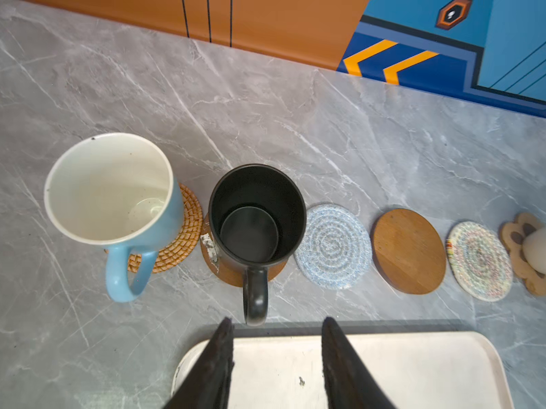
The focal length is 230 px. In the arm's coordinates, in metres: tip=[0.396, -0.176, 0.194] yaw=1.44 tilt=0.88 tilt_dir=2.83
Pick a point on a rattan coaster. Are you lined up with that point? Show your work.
Rattan coaster: at (174, 253)
Spot straight below the gripper: (249, 318)
Error right in the picture ~ -0.079 m
Error up in the picture ~ 0.060 m
Picture right, in the arm's axes = (cos(yaw), sin(yaw)) = (cos(1.44), sin(1.44)) = (0.130, 0.991)
Picture up, in the arm's axes = (-sin(yaw), cos(yaw)) = (-0.991, 0.130)
Move = error right * picture right + error up * picture up = -0.079 * (0.130, 0.991) + 0.060 * (-0.991, 0.130) = (-0.070, -0.070) m
Goal = tip + move = (0.396, -0.176) + (-0.070, -0.070) = (0.326, -0.246) m
Distance to move = sqrt((-0.070)**2 + (-0.070)**2) = 0.099 m
Lined up (within 0.02 m)? 0.099 >= 0.02, so no
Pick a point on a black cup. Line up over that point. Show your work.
Black cup: at (258, 215)
Spot straight below the gripper: (249, 318)
Error right in the picture ~ 0.013 m
Error up in the picture ~ 0.105 m
Picture right, in the arm's axes = (cos(yaw), sin(yaw)) = (cos(1.44), sin(1.44)) = (0.130, 0.991)
Picture up, in the arm's axes = (-sin(yaw), cos(yaw)) = (-0.991, 0.130)
Move = error right * picture right + error up * picture up = 0.013 * (0.130, 0.991) + 0.105 * (-0.991, 0.130) = (-0.102, 0.027) m
Goal = tip + move = (0.396, -0.176) + (-0.102, 0.027) = (0.294, -0.149) m
Distance to move = sqrt((-0.102)**2 + 0.027**2) = 0.106 m
Lined up to begin with (within 0.02 m)? 0.106 >= 0.02, so no
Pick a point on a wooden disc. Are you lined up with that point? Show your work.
Wooden disc: at (408, 246)
Spot straight below the gripper: (249, 318)
Error right in the picture ~ 0.221 m
Error up in the picture ~ 0.076 m
Picture right, in the arm's axes = (cos(yaw), sin(yaw)) = (cos(1.44), sin(1.44)) = (0.130, 0.991)
Picture up, in the arm's axes = (-sin(yaw), cos(yaw)) = (-0.991, 0.130)
Move = error right * picture right + error up * picture up = 0.221 * (0.130, 0.991) + 0.076 * (-0.991, 0.130) = (-0.047, 0.229) m
Goal = tip + move = (0.396, -0.176) + (-0.047, 0.229) = (0.349, 0.053) m
Distance to move = sqrt((-0.047)**2 + 0.229**2) = 0.234 m
Lined up (within 0.02 m)? 0.234 >= 0.02, so no
